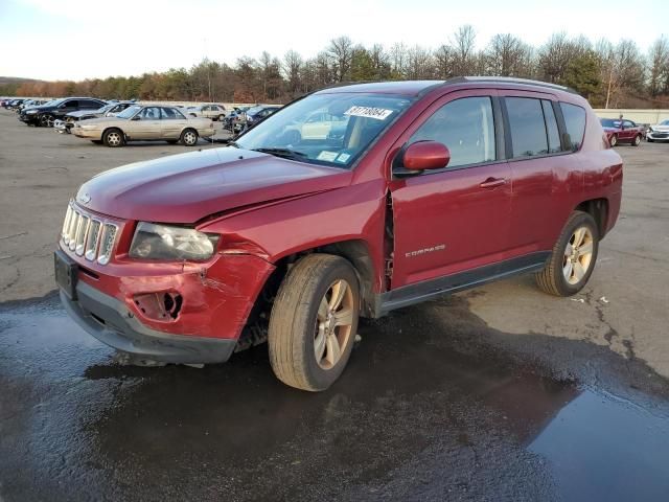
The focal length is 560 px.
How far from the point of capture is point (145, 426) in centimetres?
302

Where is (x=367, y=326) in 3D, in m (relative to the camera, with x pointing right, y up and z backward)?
(0.26, -0.61, -4.50)

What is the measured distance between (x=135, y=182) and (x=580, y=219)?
12.8 ft

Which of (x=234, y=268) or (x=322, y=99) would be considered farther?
(x=322, y=99)

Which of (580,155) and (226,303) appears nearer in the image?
(226,303)

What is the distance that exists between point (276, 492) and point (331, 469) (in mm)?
308

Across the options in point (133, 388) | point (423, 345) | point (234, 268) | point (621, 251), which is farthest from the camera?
point (621, 251)

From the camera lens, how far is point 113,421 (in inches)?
121

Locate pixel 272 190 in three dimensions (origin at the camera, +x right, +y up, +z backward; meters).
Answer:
(-0.34, 0.32, -3.03)

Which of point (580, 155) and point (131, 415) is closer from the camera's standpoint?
point (131, 415)

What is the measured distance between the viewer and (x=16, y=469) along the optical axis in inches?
104

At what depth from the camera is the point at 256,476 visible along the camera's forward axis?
2.66 metres

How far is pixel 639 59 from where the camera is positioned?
79375 millimetres

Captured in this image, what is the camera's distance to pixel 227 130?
3528 centimetres

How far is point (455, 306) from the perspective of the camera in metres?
5.02

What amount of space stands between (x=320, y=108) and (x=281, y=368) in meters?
2.08

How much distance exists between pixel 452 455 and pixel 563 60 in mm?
86754

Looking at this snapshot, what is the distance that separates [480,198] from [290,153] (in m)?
1.38

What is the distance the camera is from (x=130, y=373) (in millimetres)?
3600

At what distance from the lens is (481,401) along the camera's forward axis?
3418 millimetres

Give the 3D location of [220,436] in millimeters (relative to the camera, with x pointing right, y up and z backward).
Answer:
(-602, -976, -2953)

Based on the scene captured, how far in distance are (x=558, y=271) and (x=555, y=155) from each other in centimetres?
106

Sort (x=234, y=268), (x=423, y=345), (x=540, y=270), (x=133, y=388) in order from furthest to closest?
(x=540, y=270), (x=423, y=345), (x=133, y=388), (x=234, y=268)
